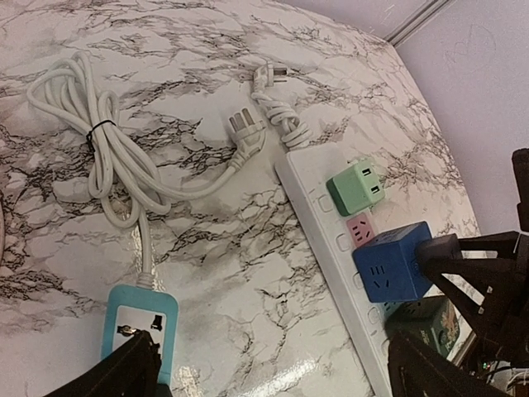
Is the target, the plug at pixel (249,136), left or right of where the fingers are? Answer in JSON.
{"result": "left"}

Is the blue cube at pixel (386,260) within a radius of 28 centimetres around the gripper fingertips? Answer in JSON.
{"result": true}

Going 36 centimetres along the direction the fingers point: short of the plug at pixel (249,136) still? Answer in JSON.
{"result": false}

